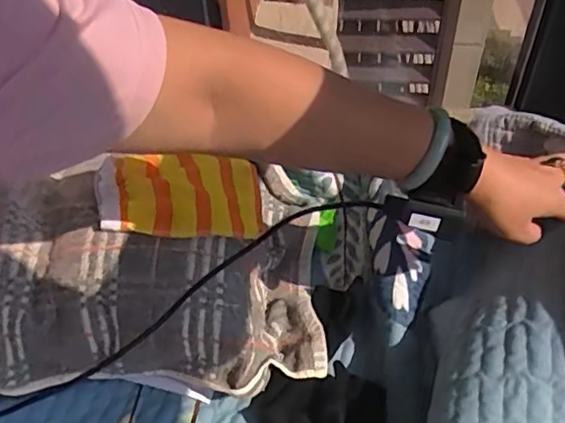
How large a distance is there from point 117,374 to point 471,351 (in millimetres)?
349

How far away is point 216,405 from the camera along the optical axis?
0.567 metres

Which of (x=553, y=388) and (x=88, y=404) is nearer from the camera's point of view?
(x=553, y=388)

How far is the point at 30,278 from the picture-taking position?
54.1cm

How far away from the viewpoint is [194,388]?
0.569 m

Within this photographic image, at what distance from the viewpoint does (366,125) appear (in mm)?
437

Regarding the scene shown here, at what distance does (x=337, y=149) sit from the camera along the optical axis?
18.97 inches

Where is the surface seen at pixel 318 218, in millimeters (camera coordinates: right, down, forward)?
(45, 9, 698)

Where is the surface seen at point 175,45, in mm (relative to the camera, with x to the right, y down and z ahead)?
(-69, -107, 360)

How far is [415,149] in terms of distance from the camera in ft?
1.449

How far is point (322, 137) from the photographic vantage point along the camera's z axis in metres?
0.484

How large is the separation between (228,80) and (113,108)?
0.283 feet

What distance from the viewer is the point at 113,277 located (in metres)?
0.539

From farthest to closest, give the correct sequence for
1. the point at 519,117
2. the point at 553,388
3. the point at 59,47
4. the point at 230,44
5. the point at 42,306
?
the point at 519,117 → the point at 42,306 → the point at 553,388 → the point at 230,44 → the point at 59,47

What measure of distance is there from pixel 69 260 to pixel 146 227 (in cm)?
8.2

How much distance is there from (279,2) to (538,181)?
2.747ft

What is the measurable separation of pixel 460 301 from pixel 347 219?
20.0 centimetres

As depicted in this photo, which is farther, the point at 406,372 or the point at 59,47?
the point at 406,372

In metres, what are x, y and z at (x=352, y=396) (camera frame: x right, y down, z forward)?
(0.069, 0.182, 0.550)

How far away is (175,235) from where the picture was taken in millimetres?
561

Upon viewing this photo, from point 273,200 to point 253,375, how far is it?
24.4cm

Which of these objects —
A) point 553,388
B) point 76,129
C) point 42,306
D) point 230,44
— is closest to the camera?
point 76,129

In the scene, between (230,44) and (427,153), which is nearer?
(230,44)
